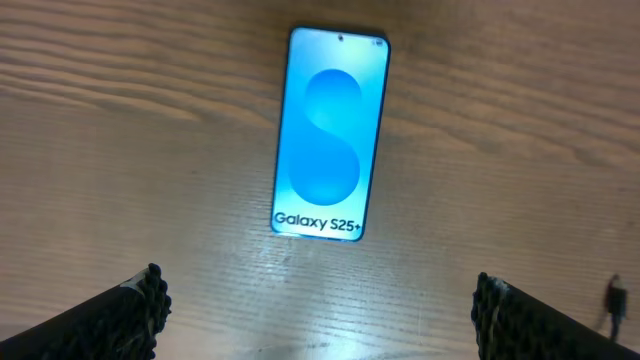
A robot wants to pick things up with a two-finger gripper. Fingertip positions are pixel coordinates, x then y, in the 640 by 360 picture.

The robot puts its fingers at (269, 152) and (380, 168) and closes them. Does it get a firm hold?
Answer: Yes

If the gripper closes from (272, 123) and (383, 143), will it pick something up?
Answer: Yes

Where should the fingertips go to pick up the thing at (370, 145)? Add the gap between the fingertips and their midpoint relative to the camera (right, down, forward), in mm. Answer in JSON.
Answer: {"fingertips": [[269, 131], [384, 145]], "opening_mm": 90, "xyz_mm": [4, -32, 253]}

